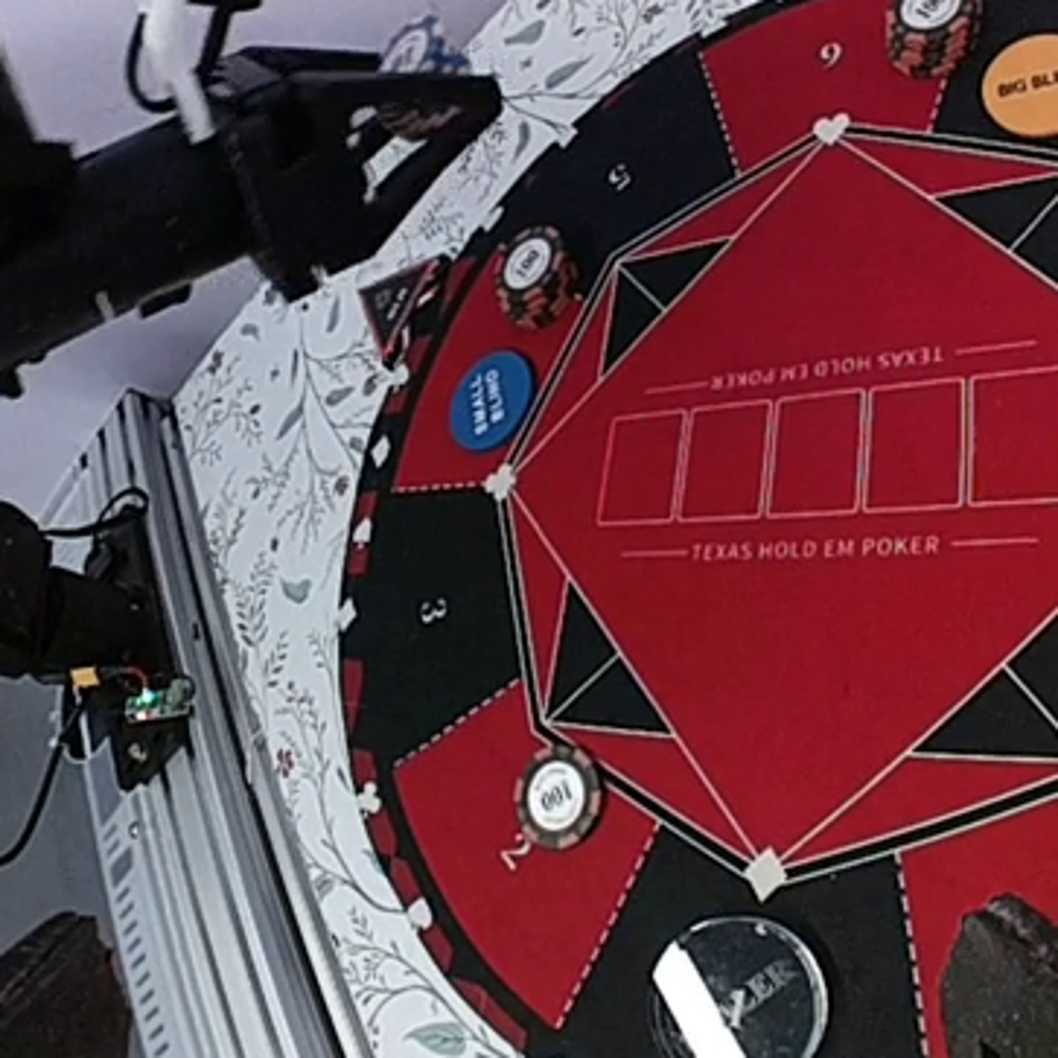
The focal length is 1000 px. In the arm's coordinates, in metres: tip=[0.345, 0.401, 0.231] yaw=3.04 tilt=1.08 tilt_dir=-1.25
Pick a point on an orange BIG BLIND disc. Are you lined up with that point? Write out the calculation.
Orange BIG BLIND disc: at (1044, 85)
Going straight down, the gripper lands at: (997, 921)
Error right in the image ≈ 0.092 m
Error up in the image ≈ 0.276 m
Image right, in the arm's axes = (cos(yaw), sin(yaw)) = (cos(3.04), sin(3.04)) = (-0.995, 0.101)
Image up, in the arm's axes = (-sin(yaw), cos(yaw)) = (-0.101, -0.995)
Move = error right × image right + error up × image up = 0.092 × (-0.995, 0.101) + 0.276 × (-0.101, -0.995) = (-0.119, -0.265) m
Target = tip + move = (0.345, 0.401) + (-0.119, -0.265) = (0.226, 0.136) m
Distance to move = √((-0.119)² + (-0.265)²) = 0.290 m
Lined up (within 0.02 m)? 0.290 ≥ 0.02, so no
